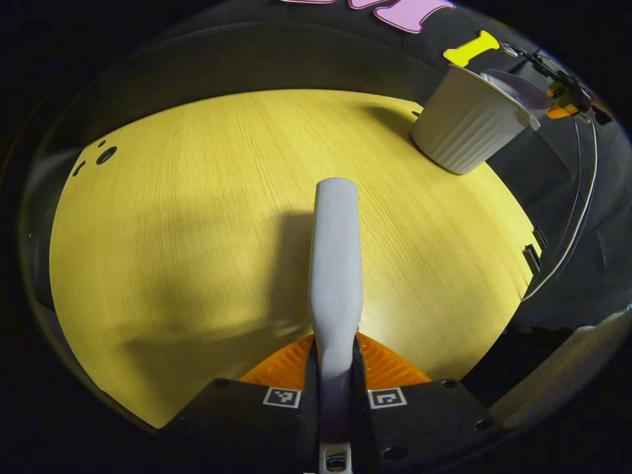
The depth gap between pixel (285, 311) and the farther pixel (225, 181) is five centimetres.
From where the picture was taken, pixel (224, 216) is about twenty-one centimetres away.
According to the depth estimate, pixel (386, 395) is six centimetres from the camera.
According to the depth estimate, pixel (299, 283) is twenty centimetres from the camera.
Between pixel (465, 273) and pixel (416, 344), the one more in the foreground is pixel (416, 344).
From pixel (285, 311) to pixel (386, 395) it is thirteen centimetres.
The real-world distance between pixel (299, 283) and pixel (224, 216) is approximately eleven centimetres.
